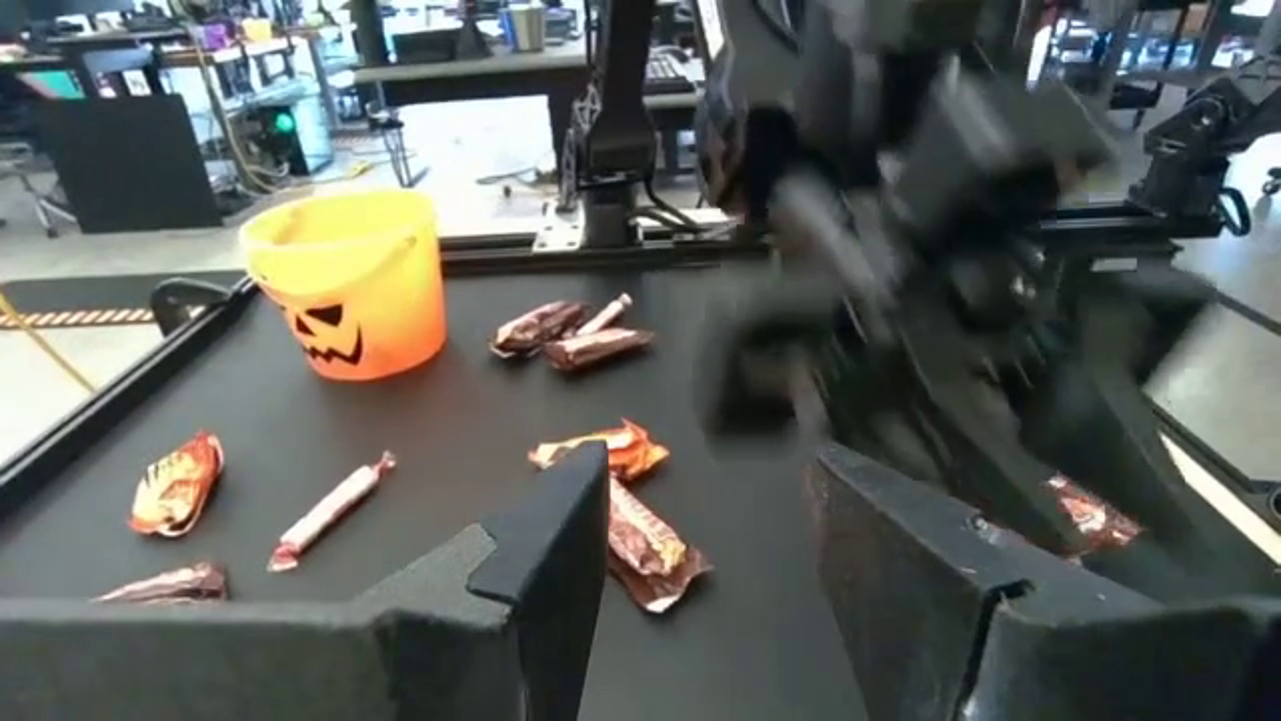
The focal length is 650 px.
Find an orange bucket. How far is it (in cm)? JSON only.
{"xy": [341, 249], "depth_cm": 44.4}
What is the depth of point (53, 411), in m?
2.114
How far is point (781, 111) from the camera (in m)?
0.289
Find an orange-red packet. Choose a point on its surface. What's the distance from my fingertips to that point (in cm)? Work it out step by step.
Where the fingertips would meet: pixel (705, 479), depth ≈ 11.0 cm
Orange-red packet: pixel (181, 479), depth ≈ 38.3 cm
Forward = object depth - fingertip depth = 38.3 - 11.0 = 27.3 cm
Right of the fingertips ≈ -28.7 cm
Down from the fingertips ≈ 4.8 cm
Straight-line distance = √(forward² + right² + down²) = √(27.3² + (-28.7)² + 4.8²) = 39.9 cm
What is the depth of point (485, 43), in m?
1.231
